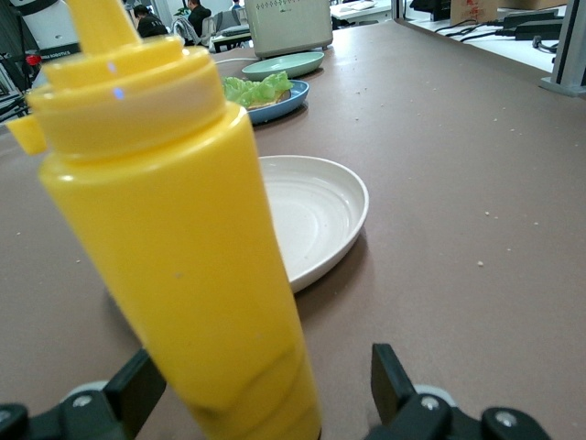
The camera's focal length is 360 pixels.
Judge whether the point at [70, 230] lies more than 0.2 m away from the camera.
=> yes
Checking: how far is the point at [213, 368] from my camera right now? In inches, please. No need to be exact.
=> Estimated at 4 in.
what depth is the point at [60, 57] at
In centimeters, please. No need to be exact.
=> I'd estimate 92 cm.
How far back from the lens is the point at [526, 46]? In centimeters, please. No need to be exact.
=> It's roughly 69 cm from the lens.
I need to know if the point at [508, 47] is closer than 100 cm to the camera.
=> yes
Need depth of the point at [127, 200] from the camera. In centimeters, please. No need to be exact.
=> It's 6 cm away.
